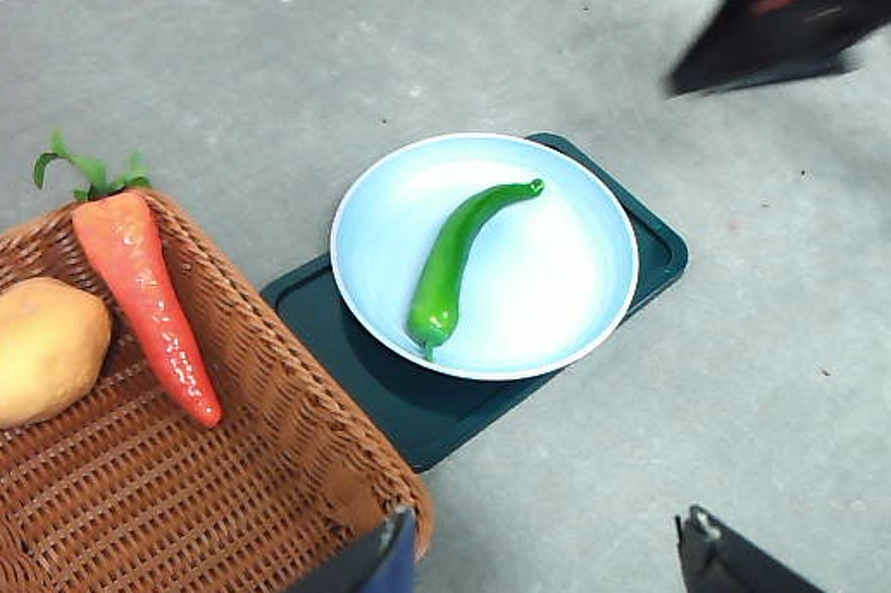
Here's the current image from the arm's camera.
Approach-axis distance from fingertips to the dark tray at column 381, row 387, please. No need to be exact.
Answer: 336 millimeters
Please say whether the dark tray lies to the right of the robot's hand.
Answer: no
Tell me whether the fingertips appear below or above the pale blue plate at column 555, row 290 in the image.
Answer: below
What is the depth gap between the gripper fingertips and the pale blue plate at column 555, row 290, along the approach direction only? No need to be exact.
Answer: 410 millimeters
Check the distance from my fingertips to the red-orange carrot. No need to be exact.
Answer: 377 millimeters
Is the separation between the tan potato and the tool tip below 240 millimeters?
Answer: no
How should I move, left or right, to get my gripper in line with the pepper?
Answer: left
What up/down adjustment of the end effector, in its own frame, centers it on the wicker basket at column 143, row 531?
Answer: 151 millimeters down
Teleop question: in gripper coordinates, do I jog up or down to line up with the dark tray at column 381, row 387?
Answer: down
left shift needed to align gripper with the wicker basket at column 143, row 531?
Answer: yes
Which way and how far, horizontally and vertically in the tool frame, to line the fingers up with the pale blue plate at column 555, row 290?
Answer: 3 millimeters to the right / 61 millimeters down
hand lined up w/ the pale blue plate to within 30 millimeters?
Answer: no
